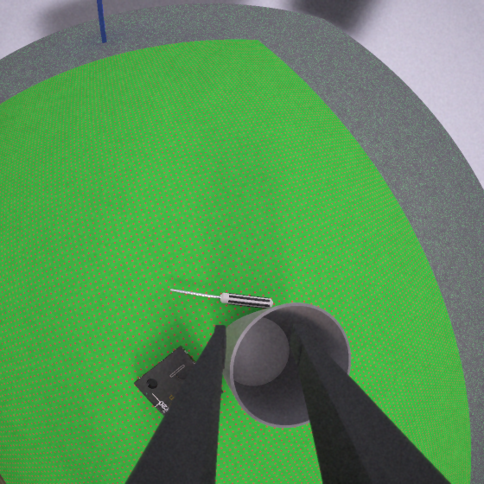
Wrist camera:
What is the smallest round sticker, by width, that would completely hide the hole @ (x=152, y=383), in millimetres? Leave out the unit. 13
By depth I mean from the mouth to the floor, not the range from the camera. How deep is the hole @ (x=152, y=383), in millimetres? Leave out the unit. 12
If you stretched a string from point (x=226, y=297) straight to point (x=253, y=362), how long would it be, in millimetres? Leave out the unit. 92
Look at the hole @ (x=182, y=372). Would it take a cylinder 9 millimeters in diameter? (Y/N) Y
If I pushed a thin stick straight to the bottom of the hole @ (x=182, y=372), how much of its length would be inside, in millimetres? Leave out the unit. 3
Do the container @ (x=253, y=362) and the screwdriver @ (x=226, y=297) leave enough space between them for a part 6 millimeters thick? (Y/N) Y
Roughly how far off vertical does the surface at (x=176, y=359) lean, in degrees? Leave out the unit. 90
